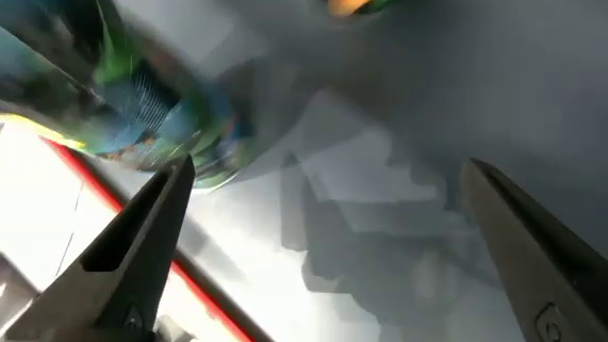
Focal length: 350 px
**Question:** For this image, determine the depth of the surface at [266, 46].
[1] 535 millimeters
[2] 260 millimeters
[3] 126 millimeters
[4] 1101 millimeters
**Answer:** 2

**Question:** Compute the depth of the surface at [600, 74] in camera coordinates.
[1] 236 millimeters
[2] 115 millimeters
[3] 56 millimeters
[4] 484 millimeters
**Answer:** 1

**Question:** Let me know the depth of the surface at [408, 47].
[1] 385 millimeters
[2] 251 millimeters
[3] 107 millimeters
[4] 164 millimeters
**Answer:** 2

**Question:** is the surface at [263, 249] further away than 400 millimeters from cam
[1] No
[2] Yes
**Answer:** 1

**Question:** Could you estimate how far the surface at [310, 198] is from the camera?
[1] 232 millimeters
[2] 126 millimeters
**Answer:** 1

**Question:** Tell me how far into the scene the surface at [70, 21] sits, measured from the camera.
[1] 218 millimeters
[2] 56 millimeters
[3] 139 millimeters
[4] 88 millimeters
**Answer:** 4

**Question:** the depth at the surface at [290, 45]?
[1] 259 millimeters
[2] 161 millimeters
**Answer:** 1

